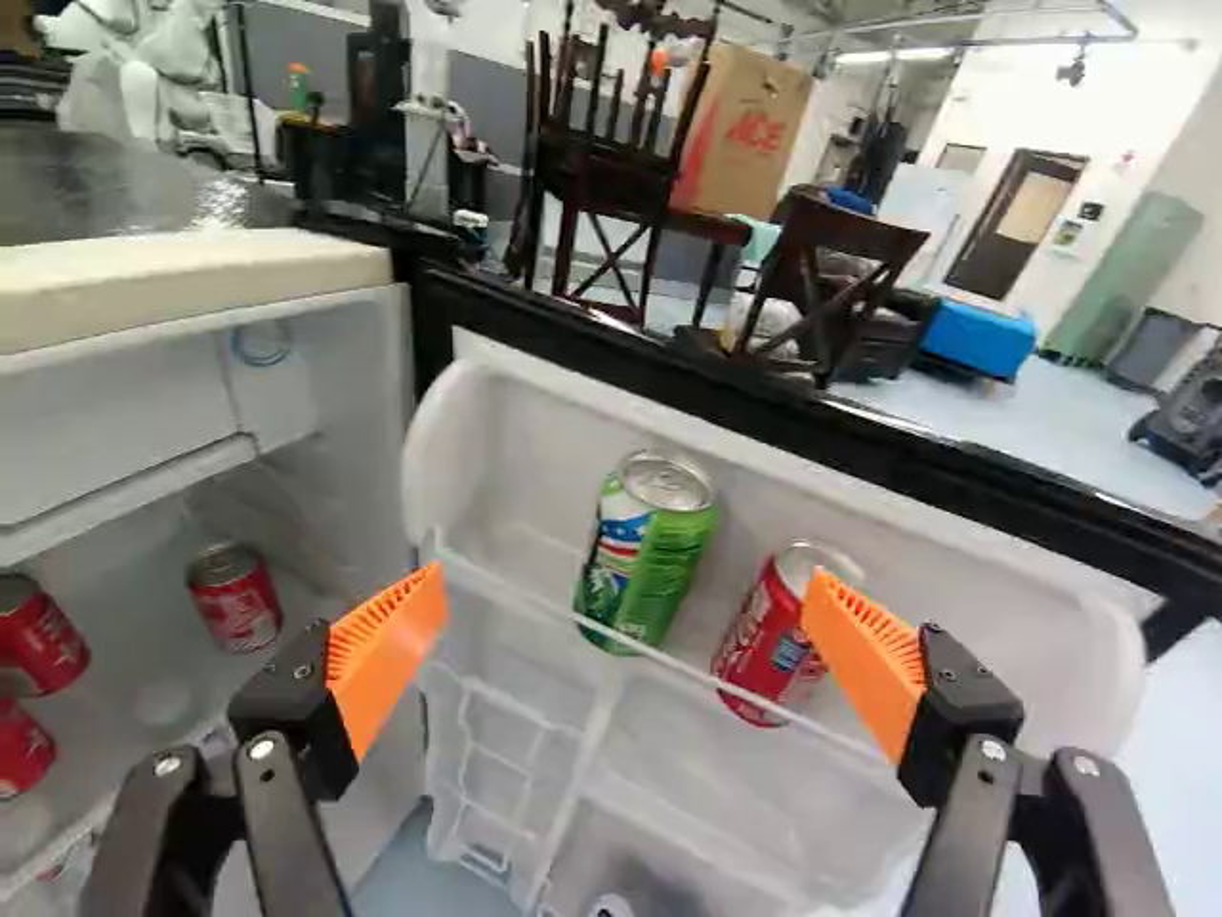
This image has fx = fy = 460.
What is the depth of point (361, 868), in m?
0.614
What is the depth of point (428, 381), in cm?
31.4
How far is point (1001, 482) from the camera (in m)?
0.214
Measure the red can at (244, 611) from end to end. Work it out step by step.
True size ≈ 10.8 cm
Edges: (212, 548), (262, 647)
Size in pixels = sqrt((262 - 212)^2 + (647 - 548)^2) = 111 px
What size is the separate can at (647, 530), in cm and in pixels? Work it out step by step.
True size ≈ 10.4 cm
Edges: (608, 625), (678, 458)
Size in pixels = sqrt((678 - 608)^2 + (625 - 458)^2) = 181 px
